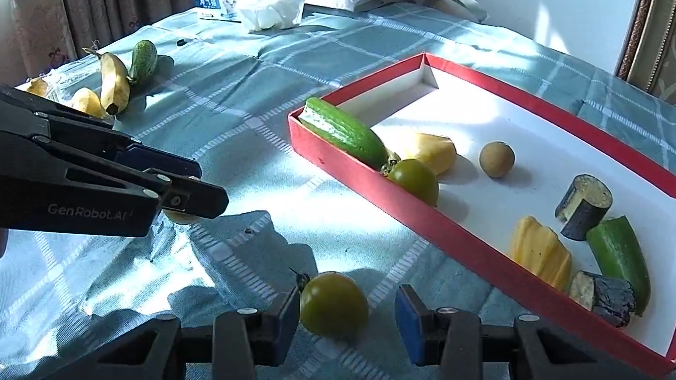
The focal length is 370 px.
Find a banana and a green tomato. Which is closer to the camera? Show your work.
Banana: at (114, 96), depth: about 31.6 cm
Green tomato: at (413, 175), depth: about 23.0 cm
Comparison: 23.0 < 31.6
Closer: green tomato
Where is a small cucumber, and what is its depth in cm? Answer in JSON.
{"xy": [327, 121], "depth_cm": 26.9}
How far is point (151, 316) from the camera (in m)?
0.187
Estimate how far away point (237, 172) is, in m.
0.274
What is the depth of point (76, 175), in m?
0.113
